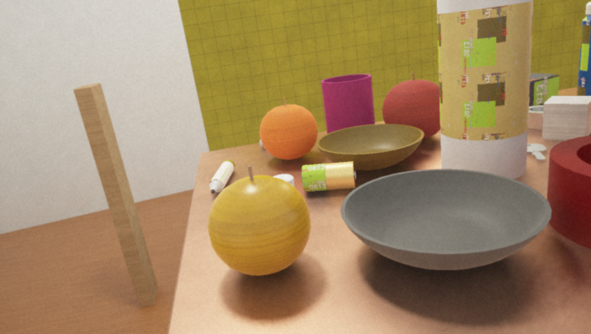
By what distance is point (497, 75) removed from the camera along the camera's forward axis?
0.349 m

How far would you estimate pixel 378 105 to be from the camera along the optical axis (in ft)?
3.138

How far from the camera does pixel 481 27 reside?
340mm

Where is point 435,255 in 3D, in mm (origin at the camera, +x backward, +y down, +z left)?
(-229, 48, -76)

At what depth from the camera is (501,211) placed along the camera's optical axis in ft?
0.983

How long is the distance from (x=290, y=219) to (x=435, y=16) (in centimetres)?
81.1

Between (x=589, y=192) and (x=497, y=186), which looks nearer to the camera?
(x=589, y=192)

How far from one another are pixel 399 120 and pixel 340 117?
0.085 meters

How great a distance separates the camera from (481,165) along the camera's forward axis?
14.85 inches

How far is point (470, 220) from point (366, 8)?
0.690 meters

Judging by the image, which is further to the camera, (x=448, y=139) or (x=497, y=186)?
(x=448, y=139)

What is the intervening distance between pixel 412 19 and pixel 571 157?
0.706 metres

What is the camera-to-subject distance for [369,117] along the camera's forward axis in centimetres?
56.4

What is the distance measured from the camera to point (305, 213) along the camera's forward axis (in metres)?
0.276

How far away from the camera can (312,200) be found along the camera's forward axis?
39.6 centimetres

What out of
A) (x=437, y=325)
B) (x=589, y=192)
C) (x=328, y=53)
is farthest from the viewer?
(x=328, y=53)

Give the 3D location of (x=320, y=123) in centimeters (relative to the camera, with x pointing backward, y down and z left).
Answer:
(-94.7, -9.8, -5.7)
